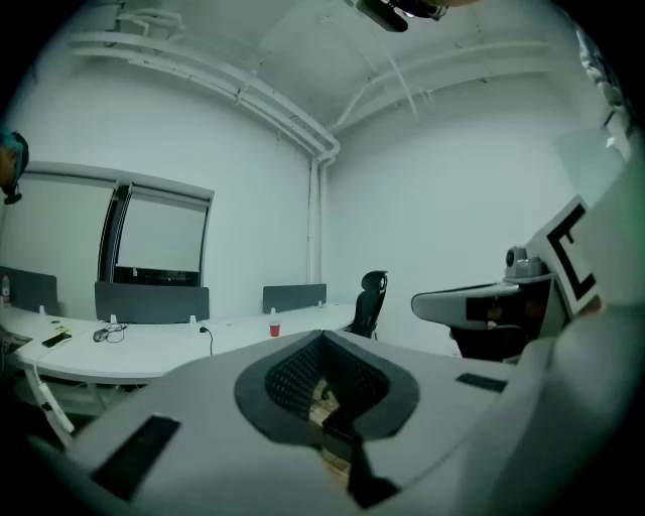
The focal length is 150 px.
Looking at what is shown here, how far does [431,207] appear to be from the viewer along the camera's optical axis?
4.232ft

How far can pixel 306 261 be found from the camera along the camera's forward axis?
178.5 cm

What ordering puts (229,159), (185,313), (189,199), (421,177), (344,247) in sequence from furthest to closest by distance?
(344,247) → (421,177) → (229,159) → (189,199) → (185,313)

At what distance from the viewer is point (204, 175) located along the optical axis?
0.990m

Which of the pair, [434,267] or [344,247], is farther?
[344,247]

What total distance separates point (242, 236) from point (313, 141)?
1488 mm

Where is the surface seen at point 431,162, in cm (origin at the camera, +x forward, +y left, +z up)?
(127.0, -119.4, 102.0)

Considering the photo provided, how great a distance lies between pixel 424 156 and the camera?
4.321 ft

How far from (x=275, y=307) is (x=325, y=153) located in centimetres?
200.1

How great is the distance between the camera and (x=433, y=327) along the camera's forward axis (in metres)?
1.204

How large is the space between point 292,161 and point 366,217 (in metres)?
1.161

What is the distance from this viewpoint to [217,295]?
3.400 feet

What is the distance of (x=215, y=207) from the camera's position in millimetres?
1068

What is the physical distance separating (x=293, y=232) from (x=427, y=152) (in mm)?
1778

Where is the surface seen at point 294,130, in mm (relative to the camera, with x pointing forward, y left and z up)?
(1478, 306, 1496)

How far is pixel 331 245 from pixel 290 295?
3.018 feet

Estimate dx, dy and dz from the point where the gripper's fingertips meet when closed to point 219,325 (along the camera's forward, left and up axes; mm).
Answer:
(766, 699, -408)

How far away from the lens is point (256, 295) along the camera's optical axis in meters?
1.292

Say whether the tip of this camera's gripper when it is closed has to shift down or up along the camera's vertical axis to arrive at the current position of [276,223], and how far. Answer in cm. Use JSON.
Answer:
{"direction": "up", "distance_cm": 40.6}

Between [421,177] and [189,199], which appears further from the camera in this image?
[421,177]

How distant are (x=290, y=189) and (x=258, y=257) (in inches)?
35.02

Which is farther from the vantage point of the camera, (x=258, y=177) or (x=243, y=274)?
(x=258, y=177)

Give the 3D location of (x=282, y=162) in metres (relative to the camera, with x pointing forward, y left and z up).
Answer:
(1.616, 0.453, 1.127)

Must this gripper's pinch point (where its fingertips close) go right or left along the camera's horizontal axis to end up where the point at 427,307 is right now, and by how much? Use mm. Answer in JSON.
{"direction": "right", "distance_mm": 97}

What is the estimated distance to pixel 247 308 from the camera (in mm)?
1211

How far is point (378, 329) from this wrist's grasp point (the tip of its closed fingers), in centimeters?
175.2

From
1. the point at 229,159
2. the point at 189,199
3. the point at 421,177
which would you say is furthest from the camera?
the point at 421,177
